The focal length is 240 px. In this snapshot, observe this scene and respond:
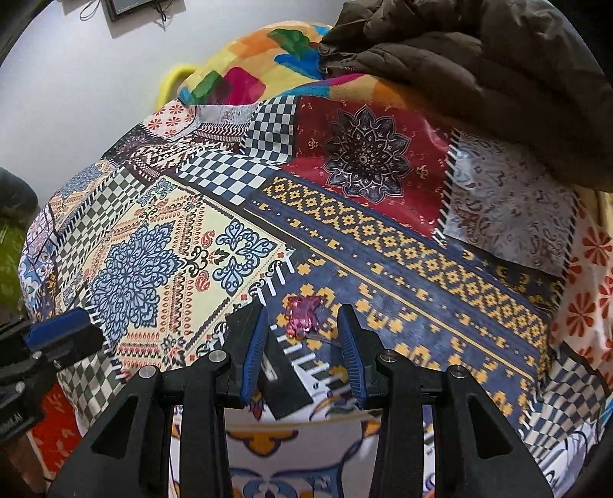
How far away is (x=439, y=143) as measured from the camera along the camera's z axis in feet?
0.60

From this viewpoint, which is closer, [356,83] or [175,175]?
[356,83]

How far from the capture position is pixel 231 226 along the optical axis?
0.19 metres

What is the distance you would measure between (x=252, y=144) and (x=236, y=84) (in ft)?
0.68

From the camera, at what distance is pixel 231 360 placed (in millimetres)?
79

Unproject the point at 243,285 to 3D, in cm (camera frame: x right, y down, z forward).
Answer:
(-3.9, 2.2, 15.9)

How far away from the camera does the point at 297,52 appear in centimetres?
40.4

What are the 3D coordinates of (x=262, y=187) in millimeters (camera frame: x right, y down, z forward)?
(-34, -61, 211)

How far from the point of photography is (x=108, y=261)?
200mm

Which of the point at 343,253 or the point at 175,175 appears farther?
the point at 175,175

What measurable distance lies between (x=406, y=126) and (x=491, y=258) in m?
0.16

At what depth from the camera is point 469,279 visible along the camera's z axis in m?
0.14

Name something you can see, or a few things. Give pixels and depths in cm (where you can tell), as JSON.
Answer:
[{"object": "brown padded jacket", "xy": [479, 69]}, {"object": "crumpled pink wrapper", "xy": [303, 316], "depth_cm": 14.2}]

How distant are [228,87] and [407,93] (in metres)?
0.39

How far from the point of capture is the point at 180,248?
18.8 centimetres

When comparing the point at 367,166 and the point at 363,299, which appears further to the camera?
the point at 367,166

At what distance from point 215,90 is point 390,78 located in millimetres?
403

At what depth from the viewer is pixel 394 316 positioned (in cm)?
13.3
